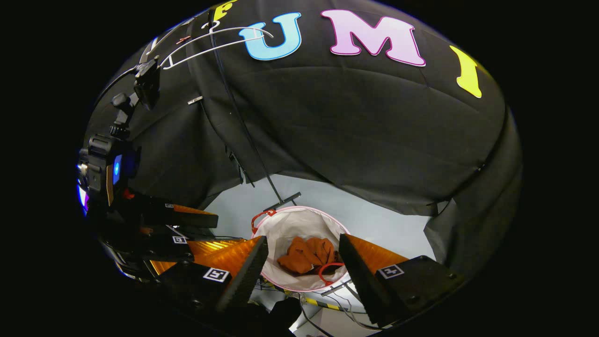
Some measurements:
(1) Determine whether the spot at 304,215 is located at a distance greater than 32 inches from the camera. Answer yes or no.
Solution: no
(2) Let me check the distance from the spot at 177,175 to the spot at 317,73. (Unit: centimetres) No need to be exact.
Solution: 124 centimetres
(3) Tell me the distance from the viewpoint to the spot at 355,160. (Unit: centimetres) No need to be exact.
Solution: 71 centimetres
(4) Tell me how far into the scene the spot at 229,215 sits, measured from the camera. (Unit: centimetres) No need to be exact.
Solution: 111 centimetres
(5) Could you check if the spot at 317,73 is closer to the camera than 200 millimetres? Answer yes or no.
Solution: no
